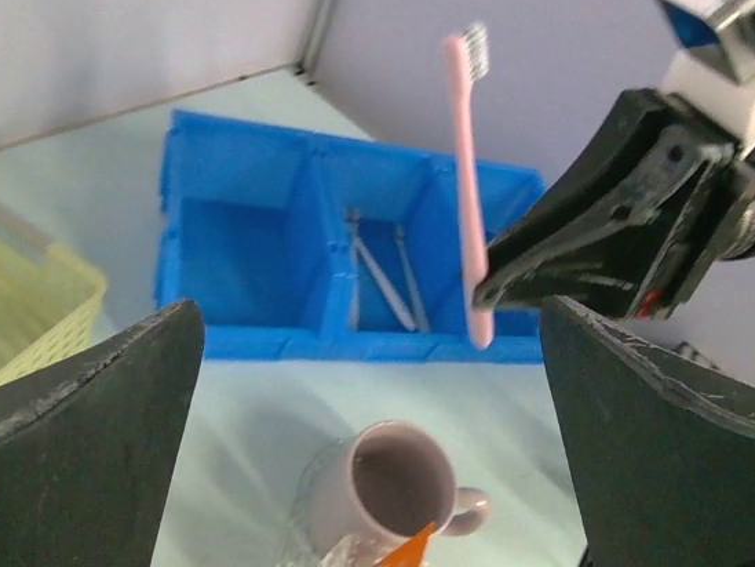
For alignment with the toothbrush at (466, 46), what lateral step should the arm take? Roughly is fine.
Right: 3 centimetres

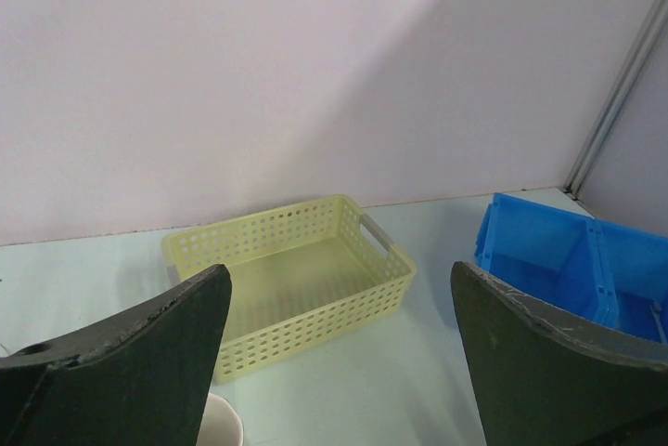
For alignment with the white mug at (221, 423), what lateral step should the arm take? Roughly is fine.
Left: 10 centimetres

